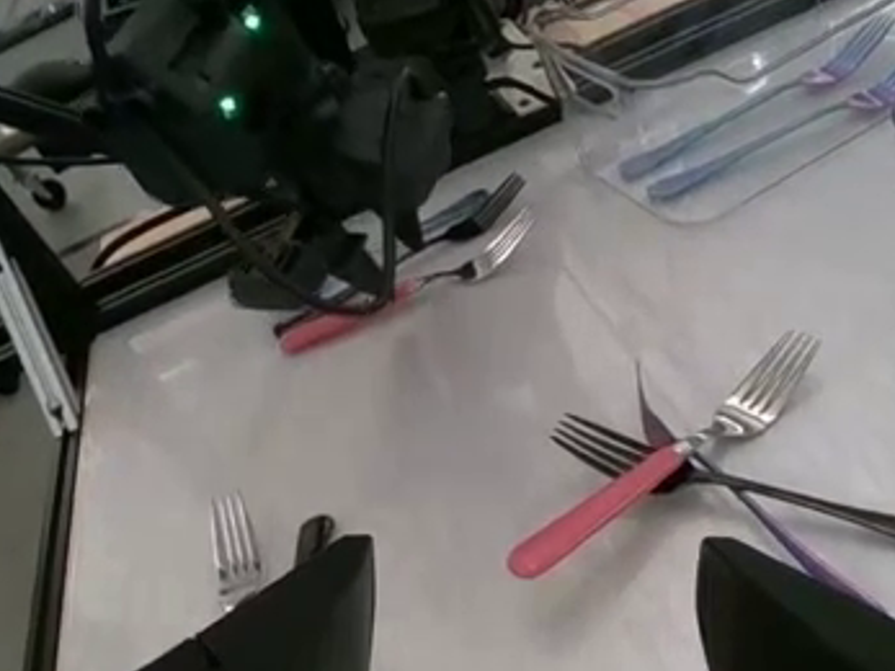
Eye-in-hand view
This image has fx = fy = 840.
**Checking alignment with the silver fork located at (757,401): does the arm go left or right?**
It's right for the silver fork located at (757,401).

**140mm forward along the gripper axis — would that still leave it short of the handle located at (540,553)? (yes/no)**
yes

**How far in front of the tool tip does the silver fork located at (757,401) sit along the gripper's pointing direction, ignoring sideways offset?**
Roughly 30.7cm ahead of the tips.

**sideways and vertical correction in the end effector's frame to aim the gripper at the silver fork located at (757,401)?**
It's 13.9cm to the right and 7.9cm down in the gripper's frame.

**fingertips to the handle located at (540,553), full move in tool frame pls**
Measured from the fingertips in the gripper's frame, the handle located at (540,553) lies 2.3cm to the right, 12.3cm down and 22.8cm forward.

